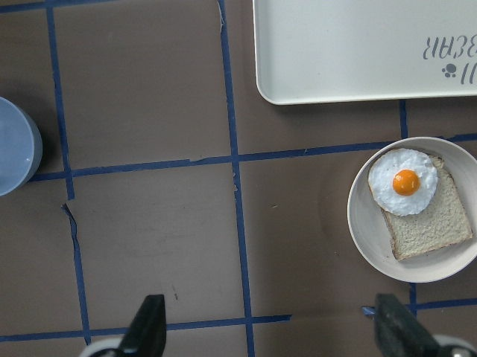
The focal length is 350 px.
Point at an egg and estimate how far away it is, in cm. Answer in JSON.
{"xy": [403, 175], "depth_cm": 45.3}
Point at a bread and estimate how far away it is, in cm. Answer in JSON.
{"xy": [441, 226], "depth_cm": 47.0}
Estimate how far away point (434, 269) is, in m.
0.477
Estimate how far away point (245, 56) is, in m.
0.480
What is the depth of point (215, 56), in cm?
48.1
